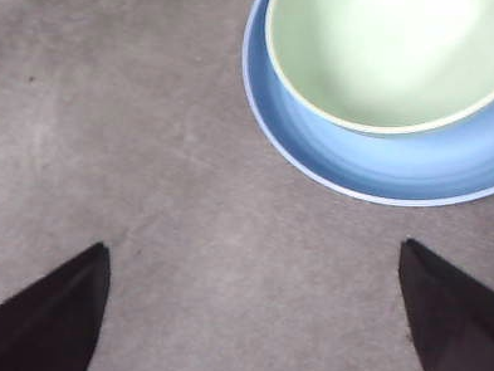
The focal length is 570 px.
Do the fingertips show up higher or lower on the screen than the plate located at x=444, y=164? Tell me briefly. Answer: The fingertips are lower in the shot.
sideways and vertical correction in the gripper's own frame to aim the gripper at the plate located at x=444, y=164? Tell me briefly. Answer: You'd move 102 millimeters right and 58 millimeters down.
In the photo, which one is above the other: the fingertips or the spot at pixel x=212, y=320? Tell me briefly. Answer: In the photo, the fingertips are above the spot at pixel x=212, y=320.
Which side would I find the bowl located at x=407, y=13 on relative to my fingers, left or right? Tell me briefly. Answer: The bowl? right.
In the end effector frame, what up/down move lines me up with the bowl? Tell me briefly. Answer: Go 10 millimeters up.
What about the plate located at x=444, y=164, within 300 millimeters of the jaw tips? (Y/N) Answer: Y.
